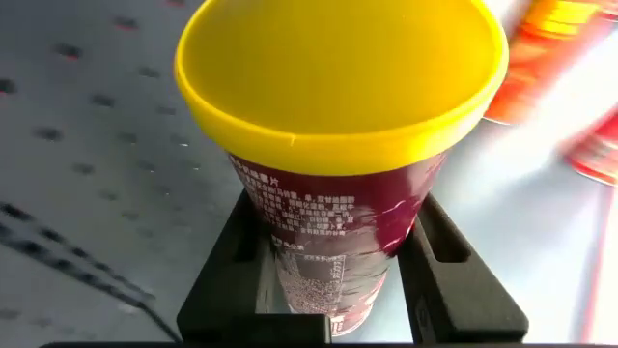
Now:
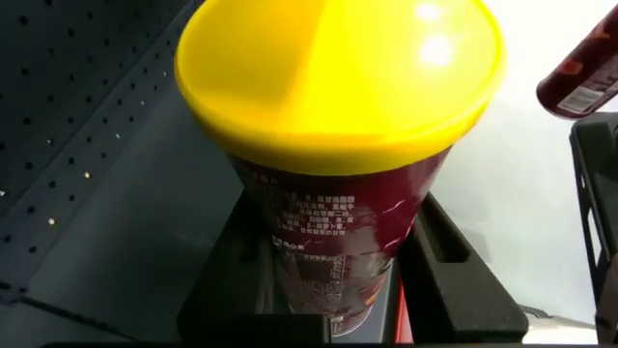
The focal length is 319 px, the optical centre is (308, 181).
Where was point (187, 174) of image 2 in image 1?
hidden
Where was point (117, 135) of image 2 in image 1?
hidden
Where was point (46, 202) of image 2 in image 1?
[192, 217]
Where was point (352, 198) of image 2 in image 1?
on the gripper
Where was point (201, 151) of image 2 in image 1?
hidden
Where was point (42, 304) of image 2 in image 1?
[158, 322]
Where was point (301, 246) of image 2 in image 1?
on the gripper
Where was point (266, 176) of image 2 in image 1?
on the gripper
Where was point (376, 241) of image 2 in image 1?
on the gripper
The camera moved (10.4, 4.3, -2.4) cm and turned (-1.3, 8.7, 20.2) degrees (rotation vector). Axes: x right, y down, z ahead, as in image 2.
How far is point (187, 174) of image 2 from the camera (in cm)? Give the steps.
In image 1: hidden, so can't triangulate
Depth: about 31.0 cm
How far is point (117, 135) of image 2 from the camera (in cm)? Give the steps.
In image 1: hidden, so can't triangulate
Depth: about 32.8 cm
